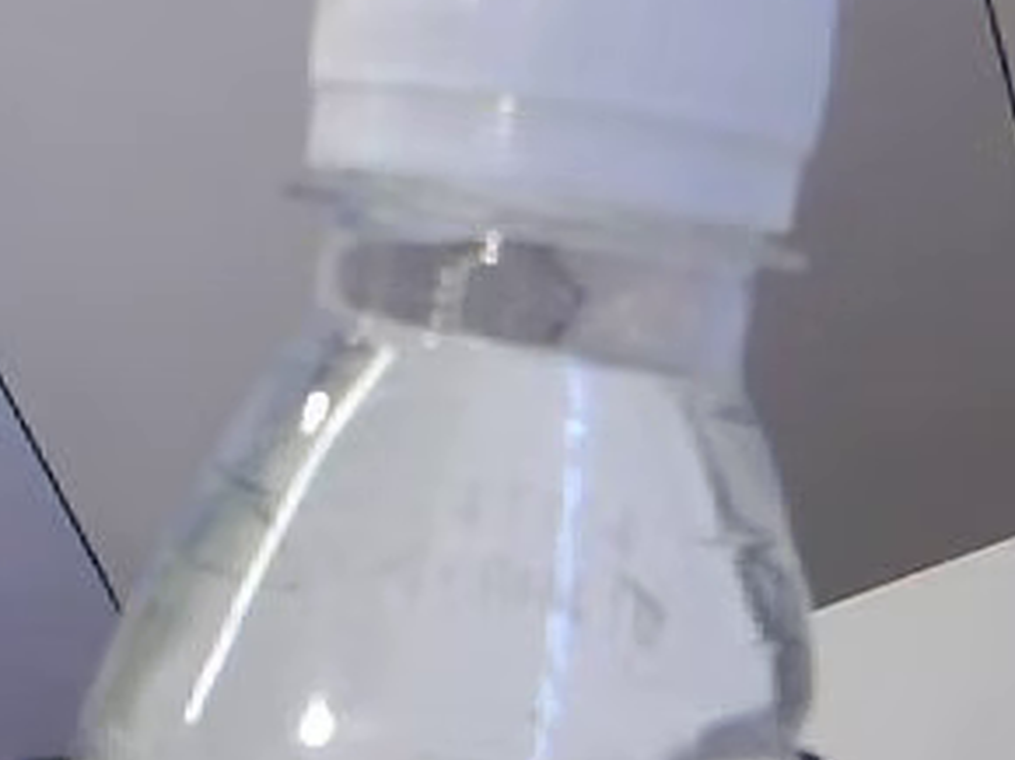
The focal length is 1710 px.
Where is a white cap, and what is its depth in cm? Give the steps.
Pixel: (533, 47)
Edge pixels: (315, 17), (829, 81)
Apparent size = √((829 − 315)² + (81 − 17)²) = 518 px
True size ≈ 3.2 cm
Depth = focal length × true size ÷ apparent size = 1710 × 3.2 ÷ 518 = 10.6 cm
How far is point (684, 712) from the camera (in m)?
0.099
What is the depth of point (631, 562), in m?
0.100
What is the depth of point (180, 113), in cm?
125.8
